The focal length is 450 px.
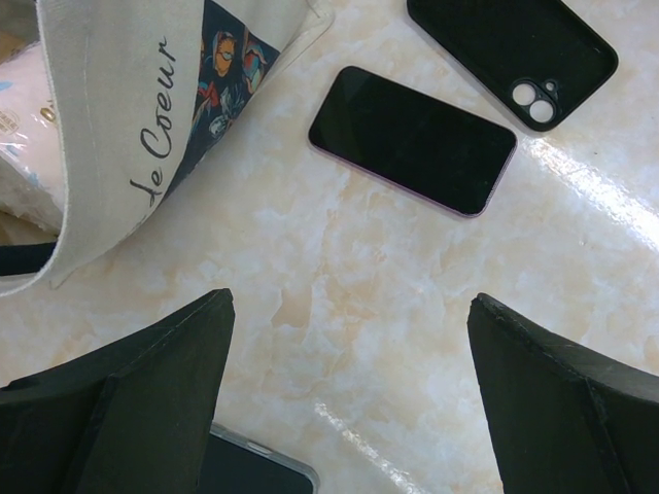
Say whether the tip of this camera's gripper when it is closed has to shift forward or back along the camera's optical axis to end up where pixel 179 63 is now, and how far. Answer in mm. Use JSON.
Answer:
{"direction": "forward", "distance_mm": 67}

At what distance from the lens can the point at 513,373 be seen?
10.7 centimetres

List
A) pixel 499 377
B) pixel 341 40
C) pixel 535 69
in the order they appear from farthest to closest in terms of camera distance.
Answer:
pixel 341 40 > pixel 535 69 > pixel 499 377

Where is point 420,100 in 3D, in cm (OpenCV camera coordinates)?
(6.9, -11.0, 33.2)

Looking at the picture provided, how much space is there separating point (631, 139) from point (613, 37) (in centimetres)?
7.6

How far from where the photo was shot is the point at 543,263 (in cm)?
31.1

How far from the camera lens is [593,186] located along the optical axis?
0.307 m

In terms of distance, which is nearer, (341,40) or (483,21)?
(483,21)

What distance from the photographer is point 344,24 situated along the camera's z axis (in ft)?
1.169

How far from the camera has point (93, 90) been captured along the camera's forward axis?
16.5 centimetres

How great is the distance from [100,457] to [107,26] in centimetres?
15.8

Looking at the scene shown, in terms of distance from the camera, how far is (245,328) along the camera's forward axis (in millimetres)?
358

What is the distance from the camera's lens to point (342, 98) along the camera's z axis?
0.346 m

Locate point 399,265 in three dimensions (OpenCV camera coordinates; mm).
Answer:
(53, 14, 334)

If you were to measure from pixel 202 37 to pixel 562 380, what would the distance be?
0.227 metres

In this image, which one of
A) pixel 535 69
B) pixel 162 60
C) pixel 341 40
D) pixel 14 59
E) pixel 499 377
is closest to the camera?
pixel 499 377

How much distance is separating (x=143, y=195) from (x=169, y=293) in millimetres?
179

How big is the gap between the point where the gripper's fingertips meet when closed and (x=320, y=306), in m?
0.198

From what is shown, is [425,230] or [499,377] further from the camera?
[425,230]

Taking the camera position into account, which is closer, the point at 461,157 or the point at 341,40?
the point at 461,157

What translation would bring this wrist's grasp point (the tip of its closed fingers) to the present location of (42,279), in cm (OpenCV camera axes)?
(-10.5, -0.8, 0.8)

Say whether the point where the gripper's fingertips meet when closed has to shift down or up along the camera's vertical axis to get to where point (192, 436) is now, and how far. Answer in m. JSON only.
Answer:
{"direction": "down", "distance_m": 0.030}

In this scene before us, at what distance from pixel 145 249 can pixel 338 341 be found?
182 mm

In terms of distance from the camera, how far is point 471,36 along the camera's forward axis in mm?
329

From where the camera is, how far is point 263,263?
358 mm

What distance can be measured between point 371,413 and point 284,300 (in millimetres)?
108

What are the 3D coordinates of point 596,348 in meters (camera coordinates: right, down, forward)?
(0.186, 0.070, 0.300)
